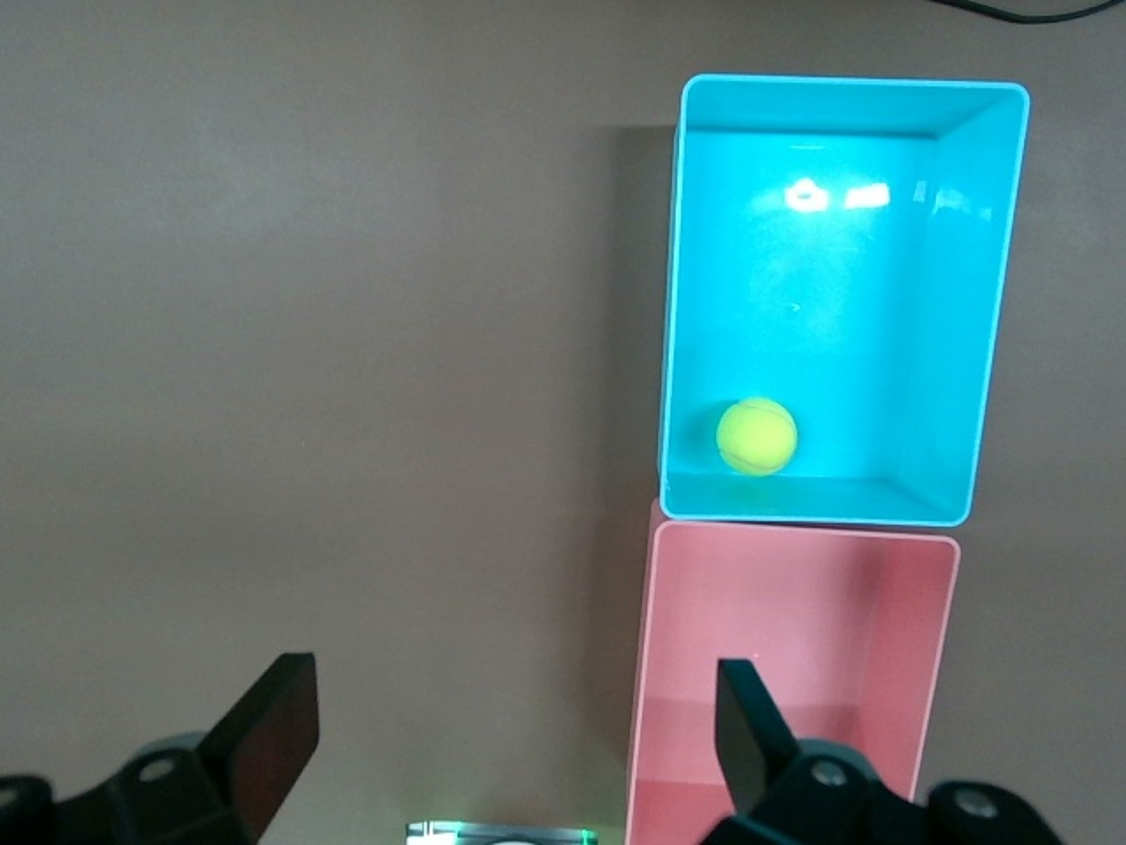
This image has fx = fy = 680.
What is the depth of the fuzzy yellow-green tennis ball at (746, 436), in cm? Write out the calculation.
Real size ≈ 6.4 cm
Edge pixels: (716, 436), (796, 436)
Apparent size = 796 - 716 = 80 px
Depth = focal length · real size / apparent size = 680 · 6.4 / 80 = 54.4 cm
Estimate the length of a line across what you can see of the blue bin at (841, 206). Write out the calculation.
Real size ≈ 32.3 cm
Edge pixels: (832, 522), (854, 79)
Apparent size = √((854 - 832)² + (522 - 79)²) = 444 px
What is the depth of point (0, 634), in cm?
66.4
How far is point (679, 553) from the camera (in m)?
0.638
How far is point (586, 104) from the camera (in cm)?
56.3
